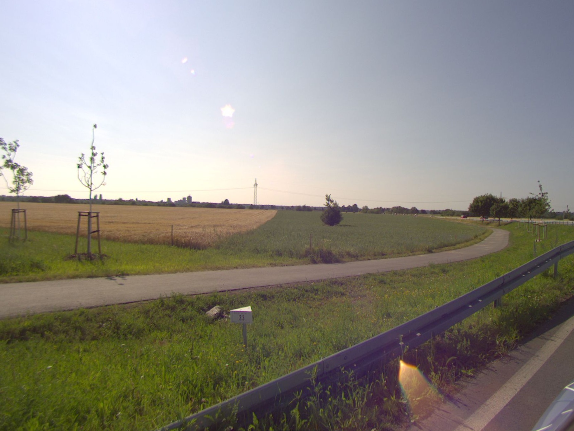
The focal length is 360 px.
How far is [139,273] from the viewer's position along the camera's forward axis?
10.5 meters

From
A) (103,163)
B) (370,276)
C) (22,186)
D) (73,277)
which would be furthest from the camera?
(22,186)

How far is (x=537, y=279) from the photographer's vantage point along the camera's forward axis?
724 centimetres

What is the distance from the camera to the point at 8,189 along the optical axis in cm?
2017

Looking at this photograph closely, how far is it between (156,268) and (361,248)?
13.8m

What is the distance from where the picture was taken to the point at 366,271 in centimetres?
1341

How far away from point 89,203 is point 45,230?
1564cm

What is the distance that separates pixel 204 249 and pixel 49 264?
8.17 metres

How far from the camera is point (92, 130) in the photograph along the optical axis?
1443 centimetres

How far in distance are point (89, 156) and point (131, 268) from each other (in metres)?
5.11

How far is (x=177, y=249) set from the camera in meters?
17.8

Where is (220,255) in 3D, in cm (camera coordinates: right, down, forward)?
(-309, 178, 1661)

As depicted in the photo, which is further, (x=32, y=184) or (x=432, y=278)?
(x=32, y=184)

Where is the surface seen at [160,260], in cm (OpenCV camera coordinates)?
(-482, 165, 1365)

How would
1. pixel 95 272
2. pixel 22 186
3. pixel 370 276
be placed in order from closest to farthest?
pixel 95 272 < pixel 370 276 < pixel 22 186

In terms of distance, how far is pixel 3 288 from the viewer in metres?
7.95

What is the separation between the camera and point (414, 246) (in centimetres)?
2663

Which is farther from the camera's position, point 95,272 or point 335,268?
point 335,268

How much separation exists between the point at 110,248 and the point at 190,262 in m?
5.78

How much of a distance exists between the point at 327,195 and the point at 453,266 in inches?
2368

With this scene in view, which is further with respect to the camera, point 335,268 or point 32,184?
point 32,184

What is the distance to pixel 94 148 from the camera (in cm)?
1445

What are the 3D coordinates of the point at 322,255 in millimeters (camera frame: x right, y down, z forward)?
(1654, 1784, 16597)
